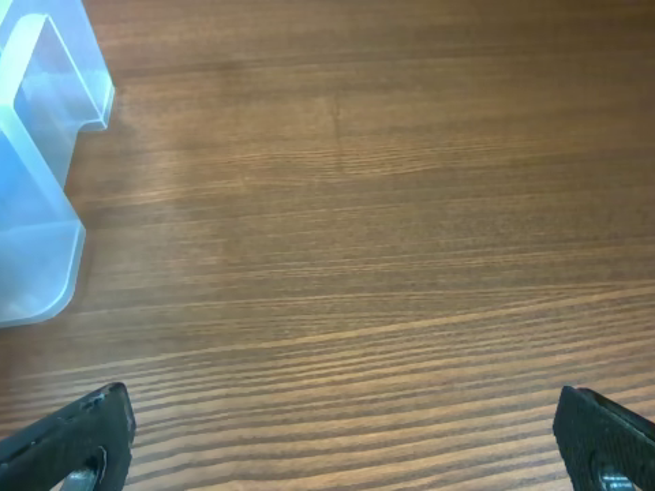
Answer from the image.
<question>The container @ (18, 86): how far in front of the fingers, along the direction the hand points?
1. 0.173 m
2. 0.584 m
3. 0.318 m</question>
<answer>1</answer>
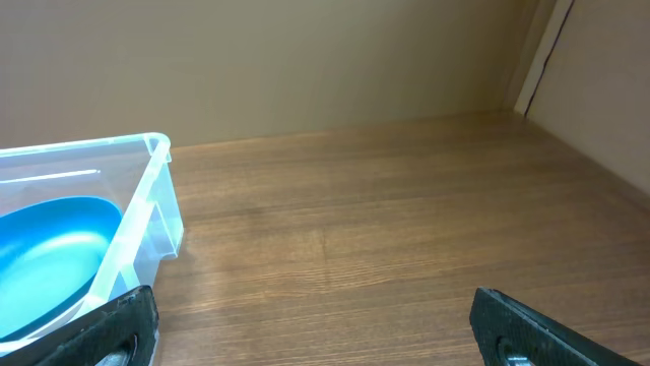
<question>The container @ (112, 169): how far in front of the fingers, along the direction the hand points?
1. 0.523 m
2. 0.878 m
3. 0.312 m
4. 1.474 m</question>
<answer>3</answer>
